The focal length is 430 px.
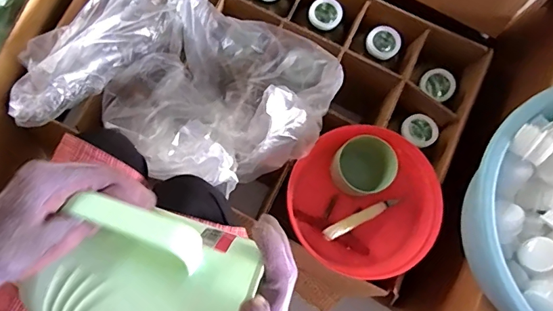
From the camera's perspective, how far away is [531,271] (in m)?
0.575

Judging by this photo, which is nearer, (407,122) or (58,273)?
(58,273)

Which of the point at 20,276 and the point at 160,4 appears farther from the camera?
the point at 160,4

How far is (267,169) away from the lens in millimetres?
645

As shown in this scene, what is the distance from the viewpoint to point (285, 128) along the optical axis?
23.00 inches

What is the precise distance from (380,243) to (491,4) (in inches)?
18.15

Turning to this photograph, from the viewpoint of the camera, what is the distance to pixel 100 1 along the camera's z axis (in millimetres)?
652

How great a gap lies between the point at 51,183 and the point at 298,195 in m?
0.467

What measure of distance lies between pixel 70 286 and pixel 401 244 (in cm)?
55.0

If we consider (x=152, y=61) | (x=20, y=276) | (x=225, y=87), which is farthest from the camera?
(x=225, y=87)

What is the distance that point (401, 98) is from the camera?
782mm

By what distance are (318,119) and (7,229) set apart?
1.576 ft

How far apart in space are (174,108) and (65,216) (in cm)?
40.9

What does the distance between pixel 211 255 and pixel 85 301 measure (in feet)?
0.324

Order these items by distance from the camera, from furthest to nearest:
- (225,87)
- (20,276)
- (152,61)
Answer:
(225,87)
(152,61)
(20,276)

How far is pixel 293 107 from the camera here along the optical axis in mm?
583

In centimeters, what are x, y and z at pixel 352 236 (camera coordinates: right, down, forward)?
(11.6, 13.1, 70.3)

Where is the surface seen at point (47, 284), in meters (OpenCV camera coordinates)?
(-0.172, 0.097, 0.297)

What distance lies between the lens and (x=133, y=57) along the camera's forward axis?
0.665 metres

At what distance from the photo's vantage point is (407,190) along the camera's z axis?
0.724 meters

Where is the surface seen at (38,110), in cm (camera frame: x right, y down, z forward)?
(-34.3, -6.5, 57.8)

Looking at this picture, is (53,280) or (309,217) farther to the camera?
(309,217)

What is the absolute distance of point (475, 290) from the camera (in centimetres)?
66.3
